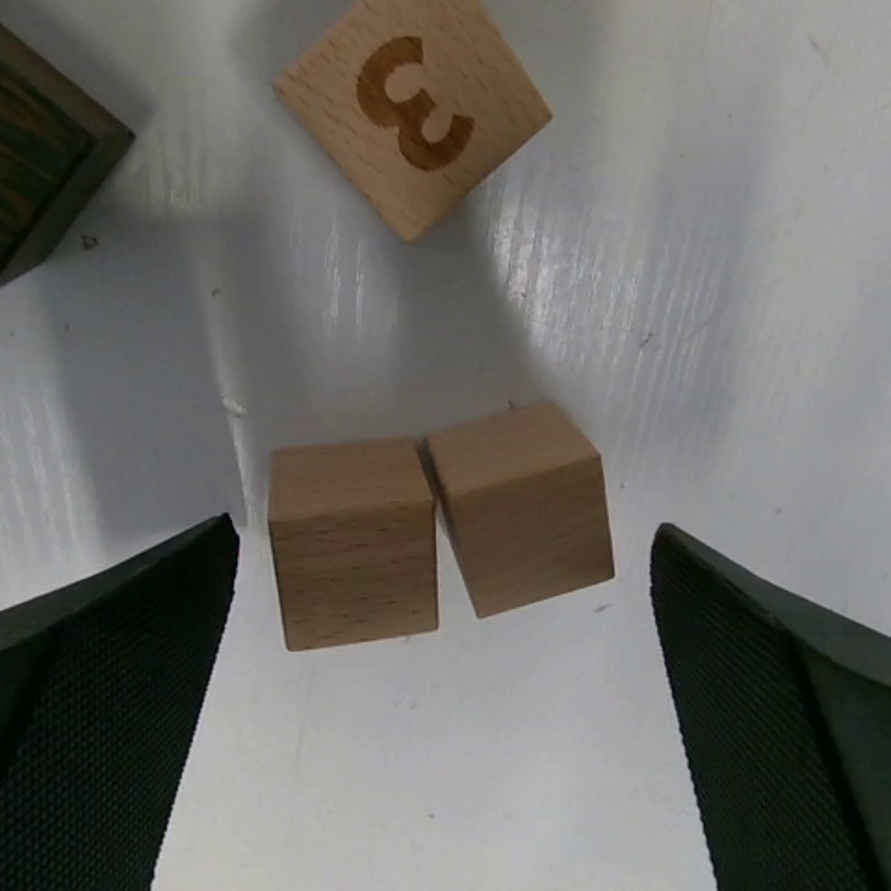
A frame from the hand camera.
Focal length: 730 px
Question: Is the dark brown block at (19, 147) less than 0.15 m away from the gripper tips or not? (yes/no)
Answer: yes

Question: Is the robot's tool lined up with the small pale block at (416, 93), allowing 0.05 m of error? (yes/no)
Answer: no

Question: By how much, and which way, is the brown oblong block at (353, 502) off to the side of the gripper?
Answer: Centering the tool tip on the brown oblong block at (353, 502) calls for a sideways translation of 0.015 m left.

